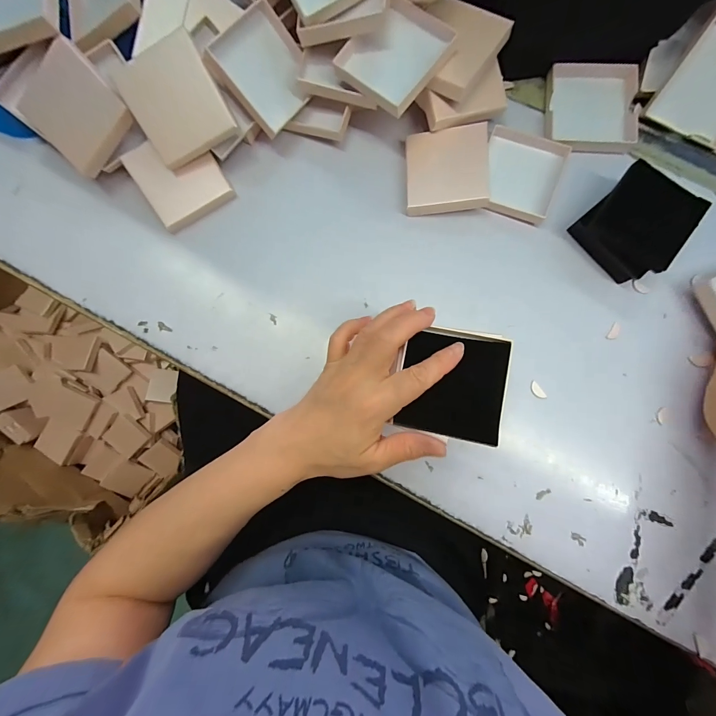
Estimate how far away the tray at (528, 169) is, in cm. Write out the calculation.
Edges: (532, 135), (506, 216)
Actual size: about 8.1 cm
Size in the image = sqrt((532 - 506)^2 + (216 - 135)^2) = 85 px
Focal length: about 330 px
Depth = focal length * actual size / size in the image = 330 * 8.1 / 85 = 31.4 cm
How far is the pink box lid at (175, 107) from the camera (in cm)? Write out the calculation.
Edges: (144, 50), (209, 150)
Actual size: about 10.2 cm
Size in the image = sqrt((209 - 144)^2 + (150 - 50)^2) = 119 px
Depth = focal length * actual size / size in the image = 330 * 10.2 / 119 = 28.3 cm
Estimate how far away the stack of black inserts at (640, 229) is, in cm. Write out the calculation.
Edges: (600, 267), (682, 185)
Actual size: about 10.5 cm
Size in the image = sqrt((682 - 600)^2 + (267 - 185)^2) = 116 px
Depth = focal length * actual size / size in the image = 330 * 10.5 / 116 = 29.9 cm
